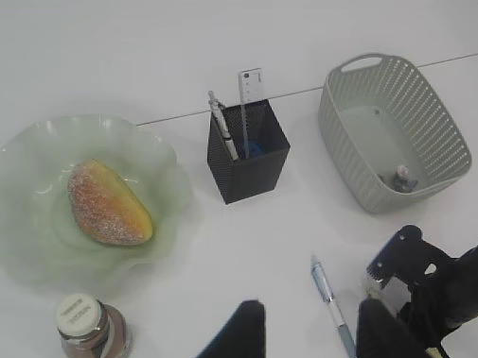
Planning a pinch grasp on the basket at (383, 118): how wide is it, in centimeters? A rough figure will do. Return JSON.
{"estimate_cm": 18}

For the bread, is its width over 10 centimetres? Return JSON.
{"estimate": false}

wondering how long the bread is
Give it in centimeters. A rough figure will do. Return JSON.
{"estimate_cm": 11}

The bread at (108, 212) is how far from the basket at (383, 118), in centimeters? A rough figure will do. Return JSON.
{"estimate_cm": 44}

